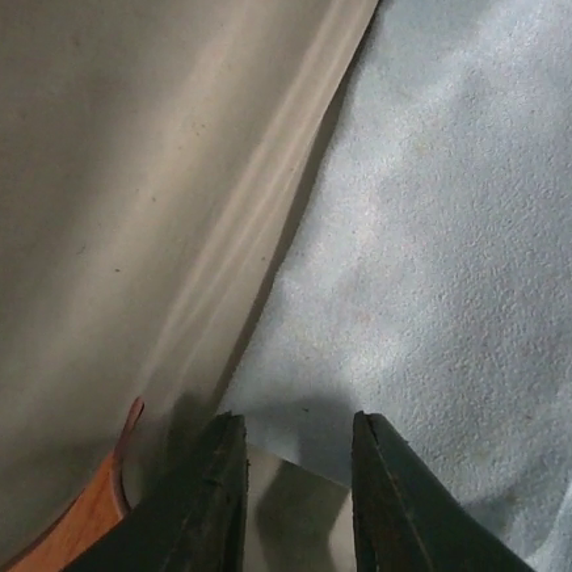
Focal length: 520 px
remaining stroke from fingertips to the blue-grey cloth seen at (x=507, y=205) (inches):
0.8
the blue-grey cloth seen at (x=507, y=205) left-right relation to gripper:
right
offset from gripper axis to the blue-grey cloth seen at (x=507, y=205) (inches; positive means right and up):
(1.5, 1.6)
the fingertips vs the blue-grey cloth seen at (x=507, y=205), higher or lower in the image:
lower
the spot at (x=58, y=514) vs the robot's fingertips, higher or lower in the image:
lower
